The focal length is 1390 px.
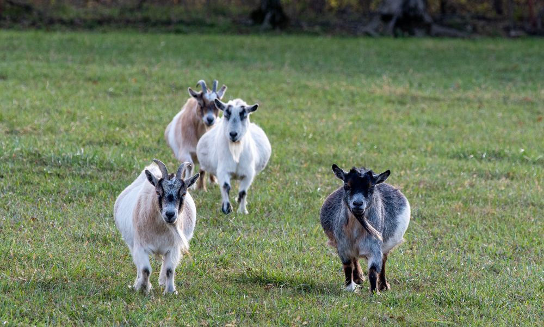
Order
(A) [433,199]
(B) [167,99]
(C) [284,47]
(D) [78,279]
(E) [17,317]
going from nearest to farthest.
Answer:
(E) [17,317]
(D) [78,279]
(A) [433,199]
(B) [167,99]
(C) [284,47]

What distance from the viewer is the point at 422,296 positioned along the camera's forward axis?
1200cm

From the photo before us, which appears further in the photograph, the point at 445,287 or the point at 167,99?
the point at 167,99

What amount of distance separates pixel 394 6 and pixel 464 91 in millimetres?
22657

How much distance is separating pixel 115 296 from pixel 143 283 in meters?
0.33

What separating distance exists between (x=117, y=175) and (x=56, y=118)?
6418mm

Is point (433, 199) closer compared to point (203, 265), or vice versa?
point (203, 265)

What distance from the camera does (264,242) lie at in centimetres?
1463

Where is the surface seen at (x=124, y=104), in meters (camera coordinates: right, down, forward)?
(-3.05, -1.21, 28.86)

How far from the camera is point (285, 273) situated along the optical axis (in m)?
12.8

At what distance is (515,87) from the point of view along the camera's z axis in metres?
38.4

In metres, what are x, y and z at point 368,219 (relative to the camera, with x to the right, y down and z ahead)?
(0.83, 0.48, 11.98)

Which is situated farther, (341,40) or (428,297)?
(341,40)

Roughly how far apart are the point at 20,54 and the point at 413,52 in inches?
635

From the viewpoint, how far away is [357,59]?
4591 centimetres

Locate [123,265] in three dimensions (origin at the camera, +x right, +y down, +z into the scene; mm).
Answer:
(-1388, 946, 13000)

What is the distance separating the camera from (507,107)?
33.3 m

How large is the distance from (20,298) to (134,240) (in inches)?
51.2

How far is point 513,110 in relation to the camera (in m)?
32.7

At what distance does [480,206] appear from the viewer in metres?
18.1

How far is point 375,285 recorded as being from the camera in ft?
39.1

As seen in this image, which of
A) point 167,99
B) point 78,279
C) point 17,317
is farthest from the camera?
point 167,99

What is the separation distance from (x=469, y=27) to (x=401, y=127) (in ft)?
116
